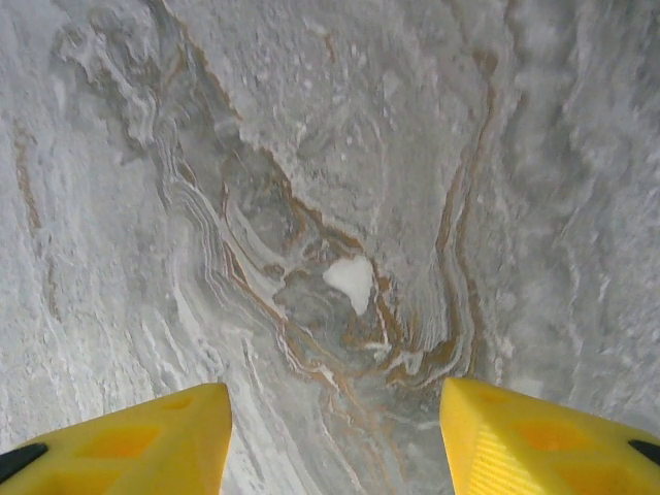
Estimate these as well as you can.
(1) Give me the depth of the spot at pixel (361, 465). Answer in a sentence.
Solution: The spot at pixel (361, 465) appears at a camera distance of 0.146 metres.
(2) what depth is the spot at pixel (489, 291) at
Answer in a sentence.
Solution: From the lens, the spot at pixel (489, 291) is about 0.134 metres away.
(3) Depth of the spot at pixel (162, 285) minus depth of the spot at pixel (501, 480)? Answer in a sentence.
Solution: Behind the spot at pixel (501, 480), at a greater camera distance, sits the spot at pixel (162, 285), by 0.123 metres.
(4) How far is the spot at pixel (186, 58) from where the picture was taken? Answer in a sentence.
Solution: Along the camera's viewing axis, the spot at pixel (186, 58) is 0.191 metres out.
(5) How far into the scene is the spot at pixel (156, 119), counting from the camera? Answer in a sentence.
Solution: From the lens, the spot at pixel (156, 119) is about 0.195 metres away.
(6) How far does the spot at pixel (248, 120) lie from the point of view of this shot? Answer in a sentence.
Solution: The spot at pixel (248, 120) is at a depth of 0.175 metres.
